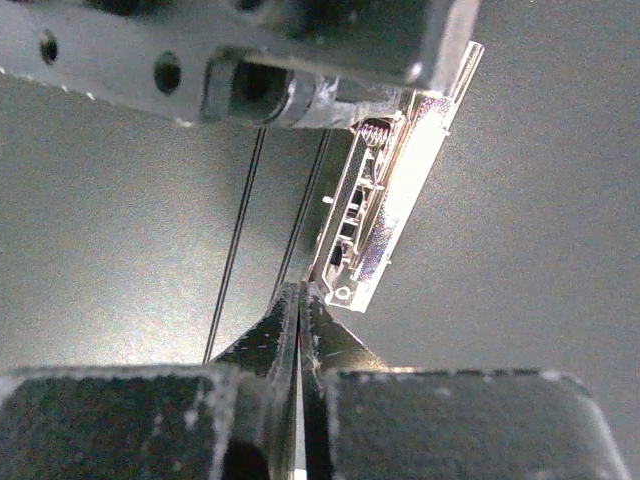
1. Which is farther out, the spot at 68,356 or the spot at 470,134?
the spot at 68,356
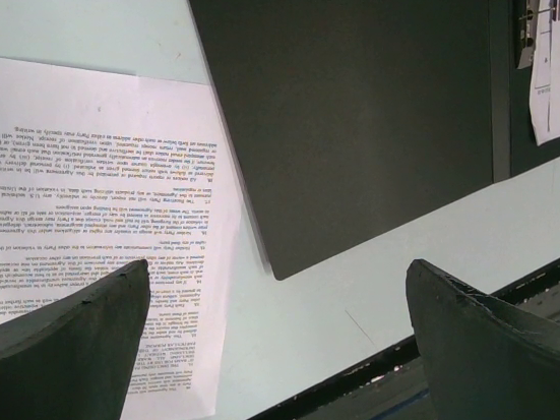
2. Which is farther out, the spot at 240,395 or the spot at 127,318?
the spot at 240,395
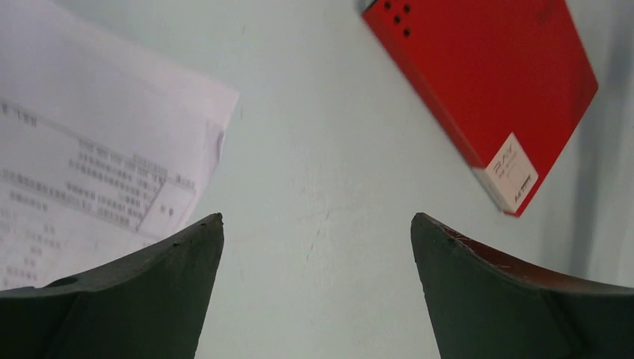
3. Which is farther out, the spot at 102,283 or the spot at 348,55?
the spot at 348,55
